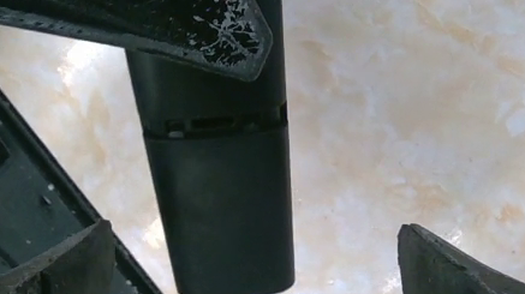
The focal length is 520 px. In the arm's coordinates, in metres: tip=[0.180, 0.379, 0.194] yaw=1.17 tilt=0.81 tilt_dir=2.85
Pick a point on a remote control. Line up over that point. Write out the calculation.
Remote control: pixel (222, 195)
Spot straight below the gripper: (257, 230)
Gap right in the image: about -0.009 m
Gap up in the image: about 0.011 m
Image right, in the arm's axes = (cos(yaw), sin(yaw)) = (cos(1.17), sin(1.17)) = (0.390, 0.921)
Image up, in the arm's axes = (-sin(yaw), cos(yaw)) = (-0.921, 0.390)
Move = gap right * image right + gap up * image up = -0.009 * (0.390, 0.921) + 0.011 * (-0.921, 0.390) = (-0.014, -0.004) m
New position = tip + move = (0.180, 0.379) + (-0.014, -0.004) = (0.166, 0.375) m
Length of the move = sqrt((-0.014)^2 + (-0.004)^2) = 0.015 m
Lined up to begin with (within 0.02 m)? 0.015 < 0.02, so yes
